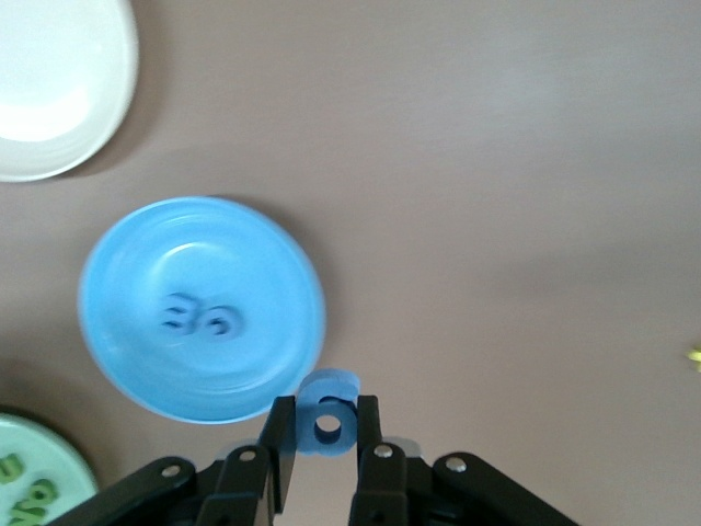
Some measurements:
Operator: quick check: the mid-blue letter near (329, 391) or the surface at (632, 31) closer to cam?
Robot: I'd say the mid-blue letter near (329, 391).
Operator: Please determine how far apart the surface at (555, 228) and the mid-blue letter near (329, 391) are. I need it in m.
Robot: Somewhere around 0.288 m.
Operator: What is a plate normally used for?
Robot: It is normally used for holding or serving food.
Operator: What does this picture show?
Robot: A black gripper holds a blue object with a round hole above a greyish surface with white, blue and green plates, the blue and green ones holding chunky pieces of matching colours.
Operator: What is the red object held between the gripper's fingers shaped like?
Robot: It's blue, with a round hole.
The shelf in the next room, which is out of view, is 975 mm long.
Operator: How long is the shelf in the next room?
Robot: The shelf in the next room is 975 mm long.
